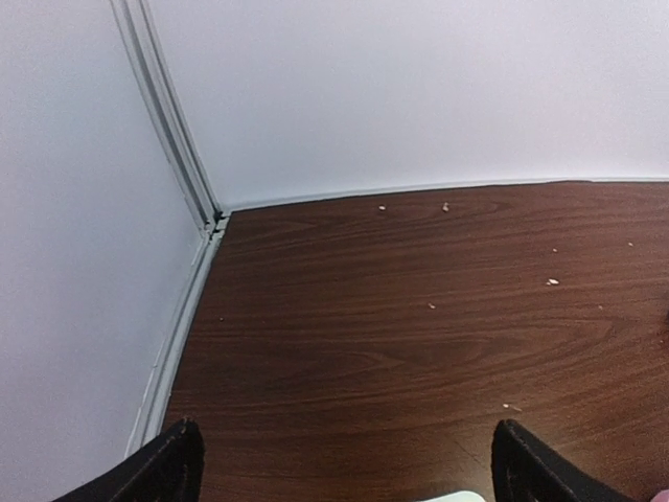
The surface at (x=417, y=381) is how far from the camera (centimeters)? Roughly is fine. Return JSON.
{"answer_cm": 26}
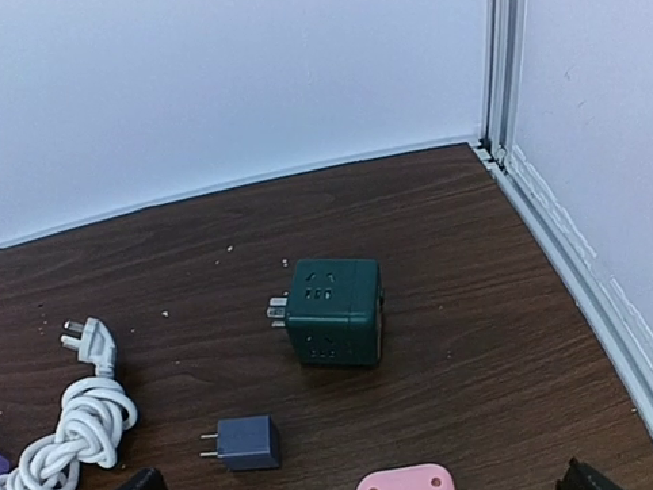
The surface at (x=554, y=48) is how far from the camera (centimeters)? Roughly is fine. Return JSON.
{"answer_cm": 37}
